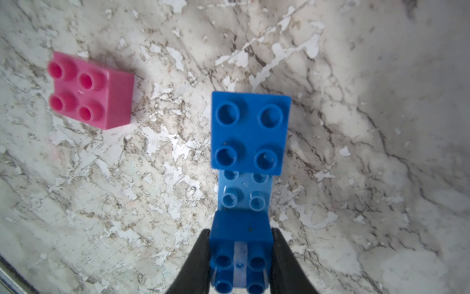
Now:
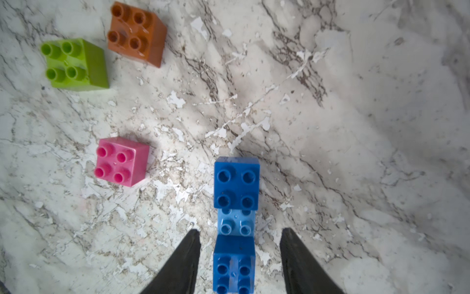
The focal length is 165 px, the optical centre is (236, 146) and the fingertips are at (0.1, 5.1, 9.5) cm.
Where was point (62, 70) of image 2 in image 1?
out of view
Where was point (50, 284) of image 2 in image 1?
[31, 241]
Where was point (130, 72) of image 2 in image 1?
out of view
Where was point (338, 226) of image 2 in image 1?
[392, 208]
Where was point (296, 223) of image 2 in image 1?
[333, 199]
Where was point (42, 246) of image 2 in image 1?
[15, 199]
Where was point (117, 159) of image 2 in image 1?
[80, 83]
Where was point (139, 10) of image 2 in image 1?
out of view
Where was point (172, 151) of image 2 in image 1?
[167, 84]
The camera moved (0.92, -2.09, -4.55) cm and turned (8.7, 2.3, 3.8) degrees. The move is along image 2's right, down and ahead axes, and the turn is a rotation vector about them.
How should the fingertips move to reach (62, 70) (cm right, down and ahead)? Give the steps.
Same point in image 1: out of view, so can't triangulate
Estimated depth ≈ 12.6 cm
Right of the camera ≈ -13.3 cm
Down from the camera ≈ -5.4 cm
From the fingertips = (right, down, depth) - fingertips = (-13.3, -5.4, 12.6) - (0.1, 5.1, 9.5) = (-13.4, -10.5, 3.1) cm
Would the fingertips close on that exact spot? no
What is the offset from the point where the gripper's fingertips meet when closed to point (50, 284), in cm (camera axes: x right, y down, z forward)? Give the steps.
Same point in image 1: (31, 241)
Lens distortion: small
Without the rotation = (31, 241) rotated by (-8.7, -2.3, -3.8) degrees = (-5, 302)
Parallax in x = -5 - 50 = -55 px
Pixels from centre = -5 - 236 = -241 px
Depth = (focal length * move right - pixels from centre * move ahead) / parallax = (165 * 0.92 - (-241) * (-4.55)) / (-55) = (151.8 - 1096.55) / (-55) = -944.75 / (-55) = 17.2 cm
Right of the camera ≈ -19.5 cm
Down from the camera ≈ 13.5 cm
From the fingertips = (right, down, depth) - fingertips = (-19.5, 13.5, 17.2) - (0.1, 5.1, 9.5) = (-19.6, 8.4, 7.7) cm
Would the fingertips close on that exact spot? no
